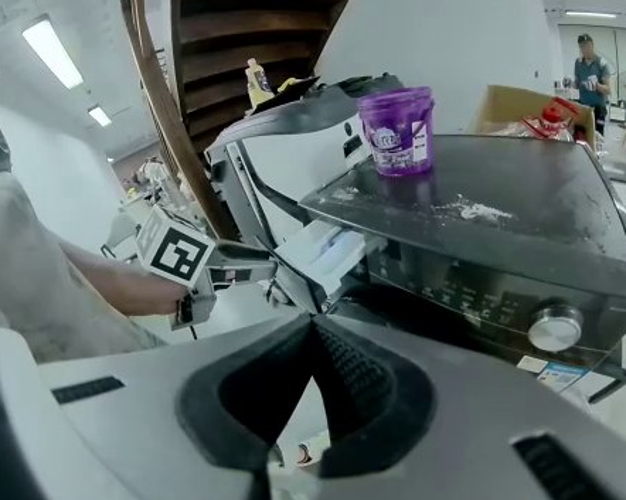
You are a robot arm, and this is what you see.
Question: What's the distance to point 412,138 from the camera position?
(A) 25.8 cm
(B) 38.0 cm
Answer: B

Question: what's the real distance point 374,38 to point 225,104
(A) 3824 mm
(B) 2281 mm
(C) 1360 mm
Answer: C

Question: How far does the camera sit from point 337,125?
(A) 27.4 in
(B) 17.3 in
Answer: A

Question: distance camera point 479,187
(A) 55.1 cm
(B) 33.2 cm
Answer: B

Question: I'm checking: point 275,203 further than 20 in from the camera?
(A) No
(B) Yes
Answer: B

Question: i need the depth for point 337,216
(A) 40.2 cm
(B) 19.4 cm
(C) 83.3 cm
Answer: A

